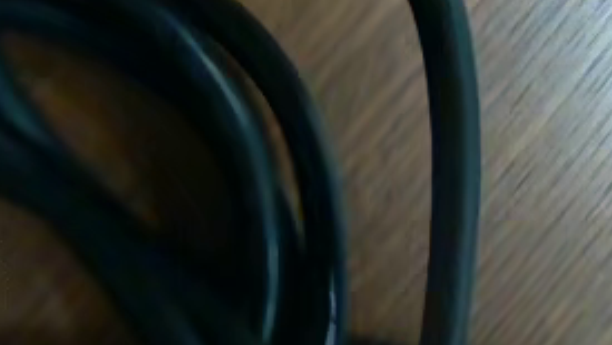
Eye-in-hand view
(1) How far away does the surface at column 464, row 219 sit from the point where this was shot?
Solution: 9.9 centimetres
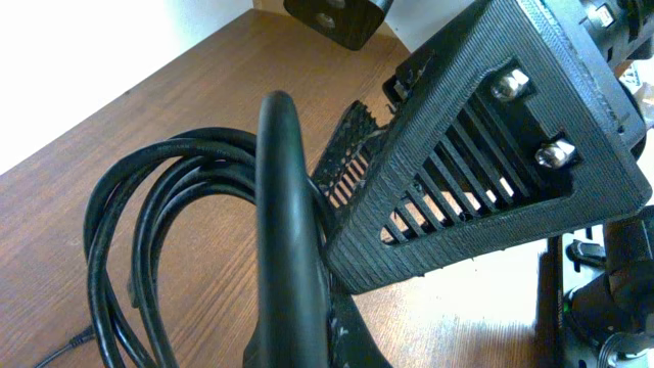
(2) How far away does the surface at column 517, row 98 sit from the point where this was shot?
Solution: 8.3 centimetres
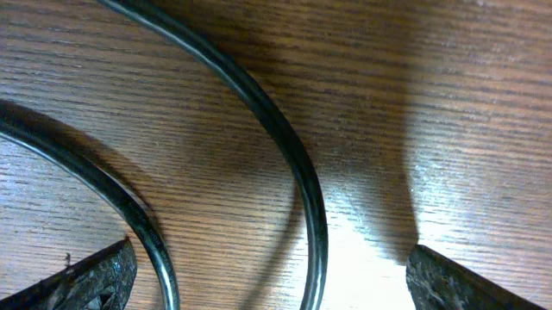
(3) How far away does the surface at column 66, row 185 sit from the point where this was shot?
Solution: 8.5 centimetres
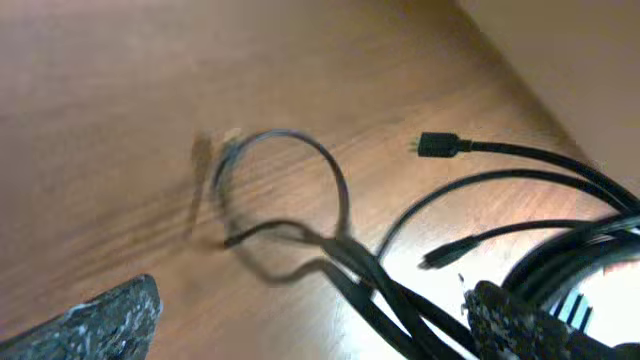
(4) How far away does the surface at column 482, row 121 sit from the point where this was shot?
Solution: 58.3 centimetres
